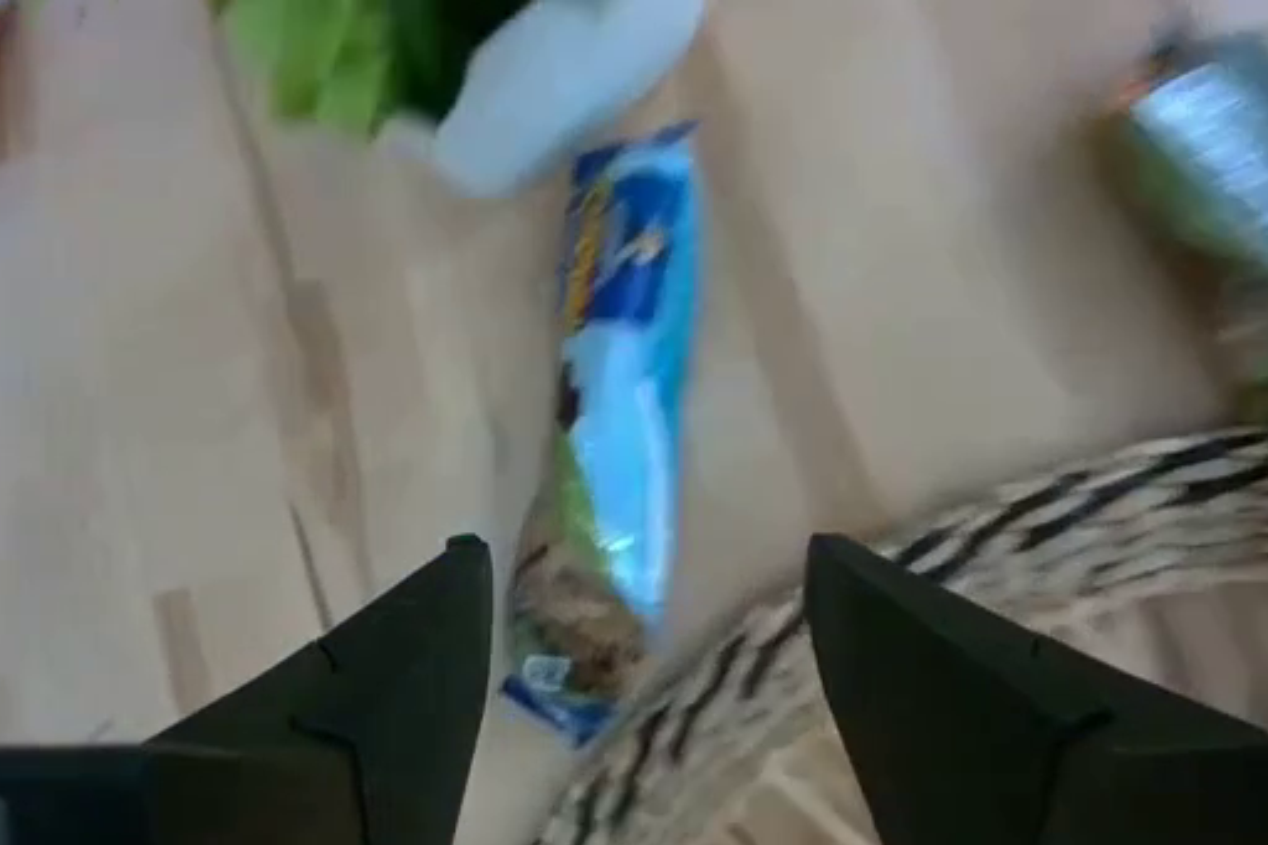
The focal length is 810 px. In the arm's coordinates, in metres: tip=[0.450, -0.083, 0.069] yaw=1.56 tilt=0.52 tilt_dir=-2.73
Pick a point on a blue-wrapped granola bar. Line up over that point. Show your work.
Blue-wrapped granola bar: at (612, 410)
Going straight down, the gripper lands at: (712, 558)
Error right in the image ≈ -0.016 m
Error up in the image ≈ 0.030 m
Image right, in the arm's axes = (cos(yaw), sin(yaw)) = (cos(1.56), sin(1.56)) = (0.011, 1.000)
Image up, in the arm's axes = (-sin(yaw), cos(yaw)) = (-1.000, 0.011)
Move = error right * image right + error up * image up = -0.016 * (0.011, 1.000) + 0.030 * (-1.000, 0.011) = (-0.030, -0.016) m
Target = tip + move = (0.450, -0.083) + (-0.030, -0.016) = (0.420, -0.099) m
Distance to move = sqrt((-0.030)^2 + (-0.016)^2) = 0.034 m
Lined up before moving (within 0.02 m)? 0.034 >= 0.02, so no
